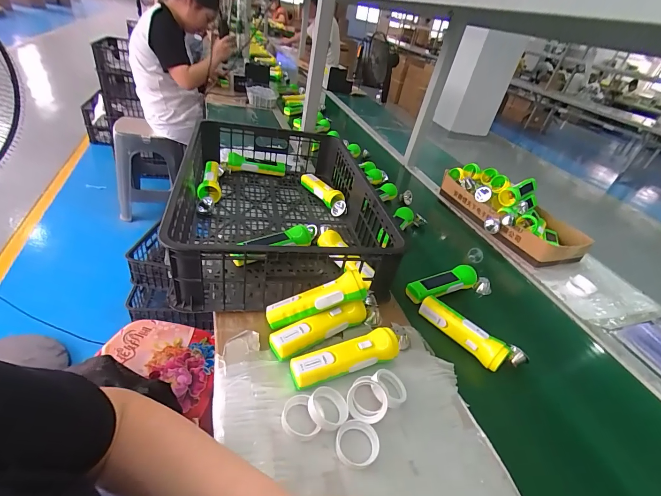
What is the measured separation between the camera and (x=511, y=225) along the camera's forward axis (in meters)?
0.76

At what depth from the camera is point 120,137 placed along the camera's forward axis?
1.11 meters

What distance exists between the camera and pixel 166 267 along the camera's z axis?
1.15 metres

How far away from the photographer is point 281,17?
1026mm

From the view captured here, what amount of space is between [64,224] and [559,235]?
180.2 centimetres

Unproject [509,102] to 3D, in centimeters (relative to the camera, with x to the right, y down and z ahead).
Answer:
(132.0, -107.0, 243.5)

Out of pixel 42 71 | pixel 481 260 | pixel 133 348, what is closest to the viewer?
pixel 133 348

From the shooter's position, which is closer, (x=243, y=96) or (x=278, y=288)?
(x=278, y=288)

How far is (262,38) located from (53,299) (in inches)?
53.12

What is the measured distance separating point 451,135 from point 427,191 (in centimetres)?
154.9

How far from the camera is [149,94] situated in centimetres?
100.5

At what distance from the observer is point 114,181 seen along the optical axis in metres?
1.39

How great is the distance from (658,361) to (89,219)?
1.83 m

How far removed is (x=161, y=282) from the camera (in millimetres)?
1192

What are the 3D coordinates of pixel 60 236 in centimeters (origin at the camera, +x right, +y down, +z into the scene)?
(-115.0, -4.9, 141.7)

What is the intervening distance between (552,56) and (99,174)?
2.73 meters

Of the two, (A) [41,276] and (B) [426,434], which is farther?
(A) [41,276]

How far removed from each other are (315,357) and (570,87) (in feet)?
9.01

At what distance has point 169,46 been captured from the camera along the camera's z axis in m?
0.86

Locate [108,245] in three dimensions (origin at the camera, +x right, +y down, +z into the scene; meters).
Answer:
(-0.946, -0.007, 1.417)

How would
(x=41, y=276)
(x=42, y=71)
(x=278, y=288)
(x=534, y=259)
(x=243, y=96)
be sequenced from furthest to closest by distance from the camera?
(x=42, y=71)
(x=41, y=276)
(x=243, y=96)
(x=534, y=259)
(x=278, y=288)

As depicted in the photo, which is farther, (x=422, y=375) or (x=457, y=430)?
(x=422, y=375)

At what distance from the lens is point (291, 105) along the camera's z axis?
3.624 feet
